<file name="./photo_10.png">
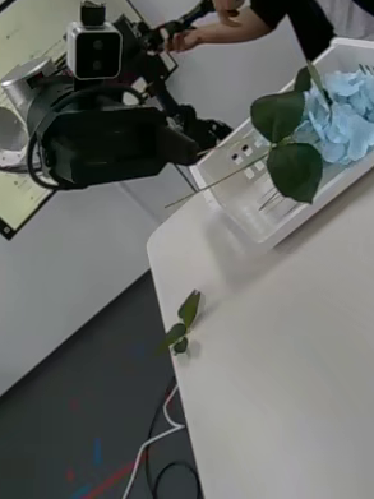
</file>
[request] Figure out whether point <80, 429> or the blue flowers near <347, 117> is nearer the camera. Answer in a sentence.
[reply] Comparing the blue flowers near <347, 117> with point <80, 429>, the nearer to the camera is the blue flowers near <347, 117>.
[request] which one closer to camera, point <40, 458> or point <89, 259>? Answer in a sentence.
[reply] Looking at point <40, 458> and point <89, 259>, the camera sits closer to point <40, 458>.
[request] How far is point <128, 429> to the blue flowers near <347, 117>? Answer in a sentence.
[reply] Going straight from point <128, 429> to the blue flowers near <347, 117> covers 165 cm.
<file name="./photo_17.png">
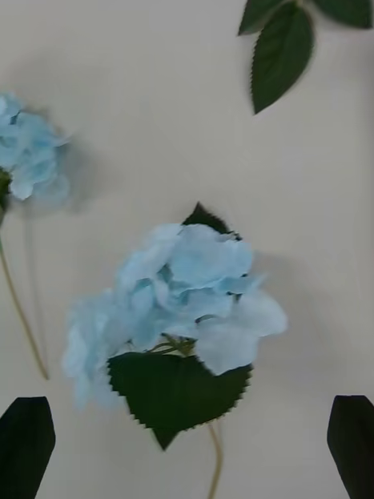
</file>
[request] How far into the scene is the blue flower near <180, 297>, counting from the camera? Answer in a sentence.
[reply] Along the camera's viewing axis, the blue flower near <180, 297> is 20 cm out.
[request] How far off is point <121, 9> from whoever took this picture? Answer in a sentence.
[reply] In camera coordinates, point <121, 9> has a depth of 29 cm.
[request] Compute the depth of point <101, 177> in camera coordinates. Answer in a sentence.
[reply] Point <101, 177> is at a depth of 31 cm.
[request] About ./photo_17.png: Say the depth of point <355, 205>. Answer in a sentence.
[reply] In camera coordinates, point <355, 205> has a depth of 23 cm.
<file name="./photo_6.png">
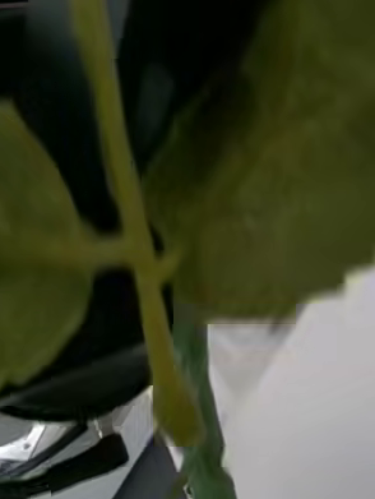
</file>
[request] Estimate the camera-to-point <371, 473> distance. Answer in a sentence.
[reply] The depth of point <371, 473> is 40 cm.
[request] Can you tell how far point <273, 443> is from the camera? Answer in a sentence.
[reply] The estimated depth of point <273, 443> from the camera is 53 cm.
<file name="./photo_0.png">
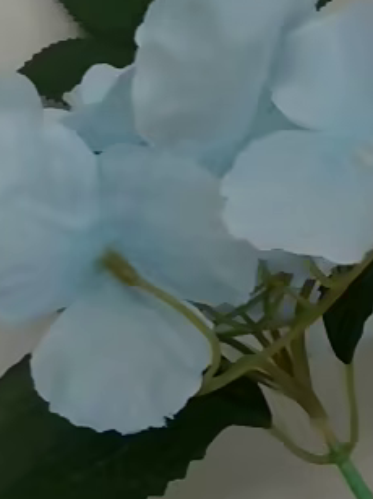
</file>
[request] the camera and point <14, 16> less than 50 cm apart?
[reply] yep
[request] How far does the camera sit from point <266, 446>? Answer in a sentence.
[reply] Looking through the camera, point <266, 446> is about 22 cm away.
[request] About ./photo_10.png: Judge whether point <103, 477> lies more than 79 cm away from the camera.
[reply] yep
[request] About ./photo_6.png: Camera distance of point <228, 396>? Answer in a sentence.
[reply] Point <228, 396> is at a depth of 67 cm.
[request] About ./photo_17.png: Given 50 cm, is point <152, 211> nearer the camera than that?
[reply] yep
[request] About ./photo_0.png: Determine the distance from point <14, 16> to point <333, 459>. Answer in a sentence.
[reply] Taking depth into account, point <14, 16> and point <333, 459> are 20 cm apart.
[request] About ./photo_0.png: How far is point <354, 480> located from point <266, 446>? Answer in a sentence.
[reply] The distance separating point <354, 480> and point <266, 446> is roughly 3 cm.
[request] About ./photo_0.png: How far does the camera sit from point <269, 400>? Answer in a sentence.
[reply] In camera coordinates, point <269, 400> has a depth of 22 cm.
